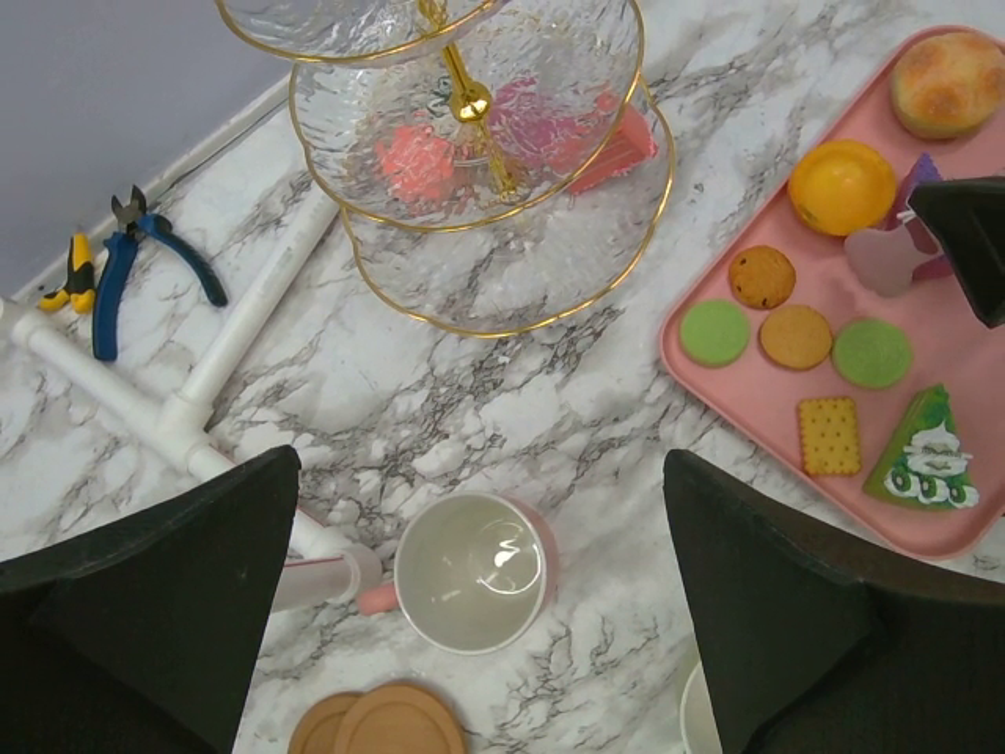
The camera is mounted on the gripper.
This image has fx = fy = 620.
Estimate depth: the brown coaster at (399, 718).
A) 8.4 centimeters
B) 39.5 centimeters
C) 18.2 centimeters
B
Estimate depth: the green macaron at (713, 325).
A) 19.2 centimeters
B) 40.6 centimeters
B
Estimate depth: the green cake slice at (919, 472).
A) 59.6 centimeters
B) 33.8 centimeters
B
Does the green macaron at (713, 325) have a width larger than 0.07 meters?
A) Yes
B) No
B
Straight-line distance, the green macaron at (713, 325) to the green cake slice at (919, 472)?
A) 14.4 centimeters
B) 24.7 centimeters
A
